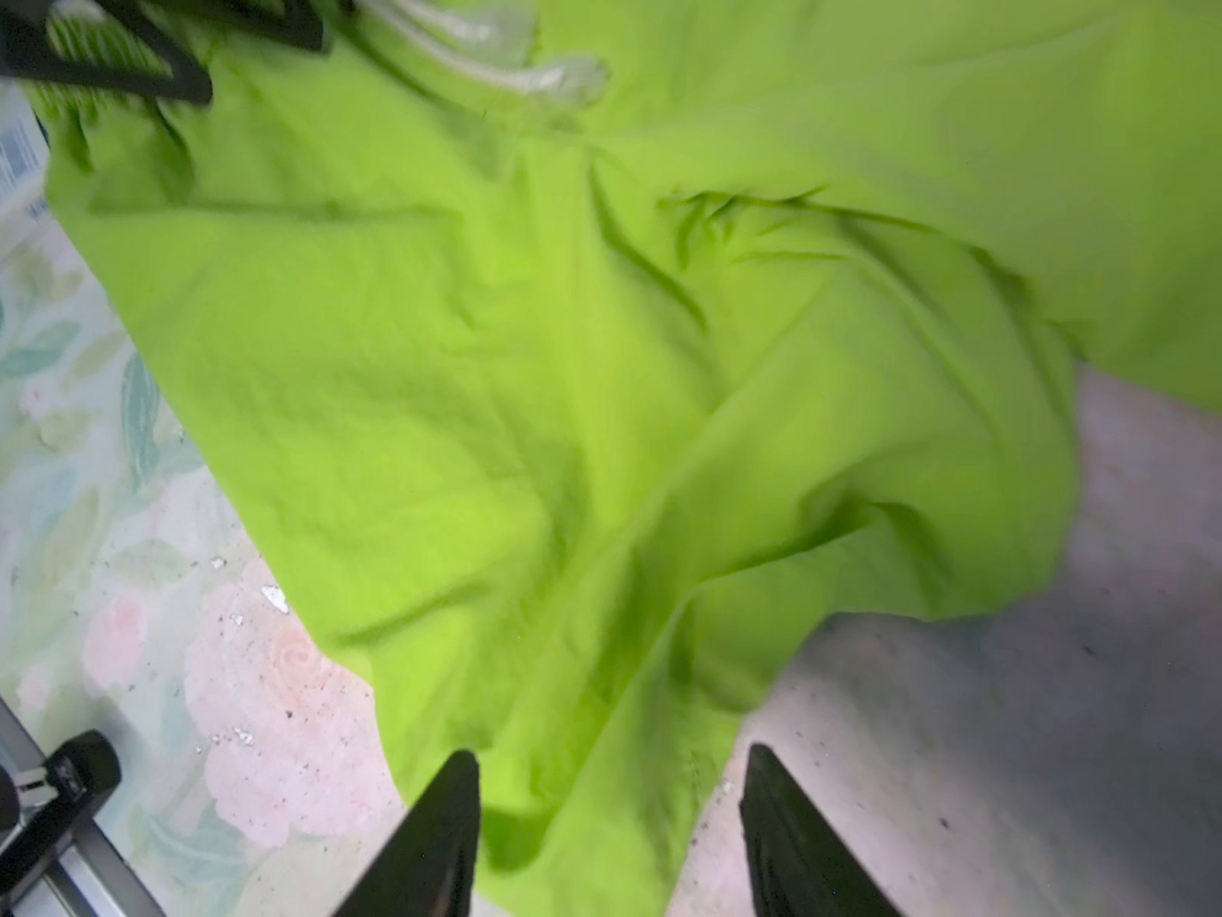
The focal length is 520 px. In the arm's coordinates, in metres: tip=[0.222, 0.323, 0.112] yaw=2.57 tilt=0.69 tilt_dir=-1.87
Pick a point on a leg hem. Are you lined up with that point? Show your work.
Leg hem: at (594, 793)
Where the gripper would land if lowered straight down: (637, 703)
Gap right in the picture ≈ -0.012 m
Gap up in the picture ≈ -0.022 m
Picture right, in the arm's axes = (cos(yaw), sin(yaw)) = (cos(2.57), sin(2.57)) = (-0.841, 0.541)
Picture up, in the arm's axes = (-sin(yaw), cos(yaw)) = (-0.541, -0.841)
Move = gap right × picture right + gap up × picture up = -0.012 × (-0.841, 0.541) + (-0.022) × (-0.541, -0.841) = (0.022, 0.012) m
Target = tip + move = (0.222, 0.323) + (0.022, 0.012) = (0.244, 0.335) m
Length of the move = √(0.022² + 0.012²) = 0.025 m
Lined up (within 0.02 m)? 0.025 ≥ 0.02, so no
